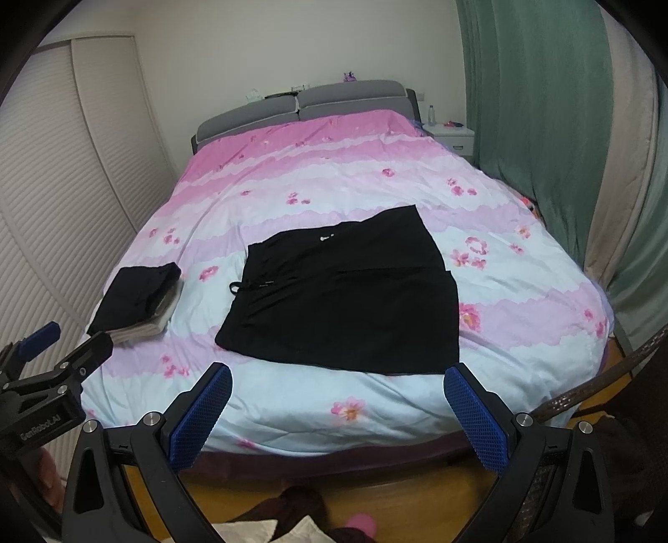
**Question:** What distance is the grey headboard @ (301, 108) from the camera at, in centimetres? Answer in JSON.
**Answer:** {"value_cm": 163.0}

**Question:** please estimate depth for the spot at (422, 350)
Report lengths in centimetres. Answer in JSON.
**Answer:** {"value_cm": 44.3}

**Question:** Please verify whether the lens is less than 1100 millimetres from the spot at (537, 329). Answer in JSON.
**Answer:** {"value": true}

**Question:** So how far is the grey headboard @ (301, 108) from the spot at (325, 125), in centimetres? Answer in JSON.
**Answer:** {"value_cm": 49.1}

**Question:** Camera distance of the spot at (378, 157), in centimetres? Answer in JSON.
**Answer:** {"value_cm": 101.6}

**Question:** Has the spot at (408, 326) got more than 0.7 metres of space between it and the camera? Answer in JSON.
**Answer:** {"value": false}

